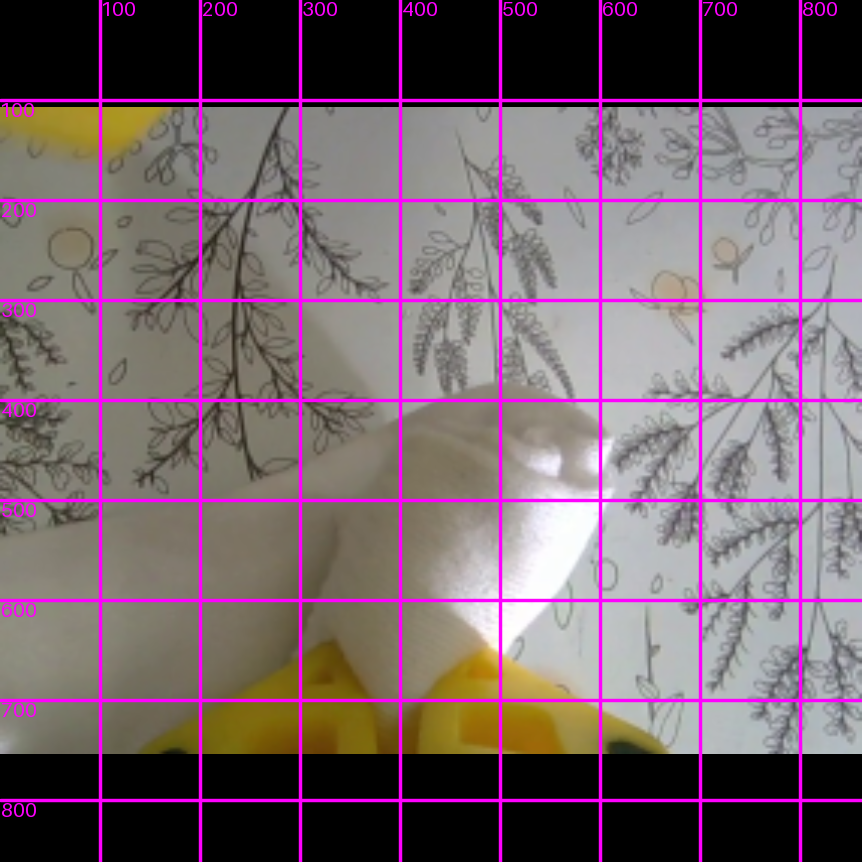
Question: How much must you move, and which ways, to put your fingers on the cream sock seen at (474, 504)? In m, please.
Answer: 0.01 m to the right, then 0.03 m up, then 0.00 m back

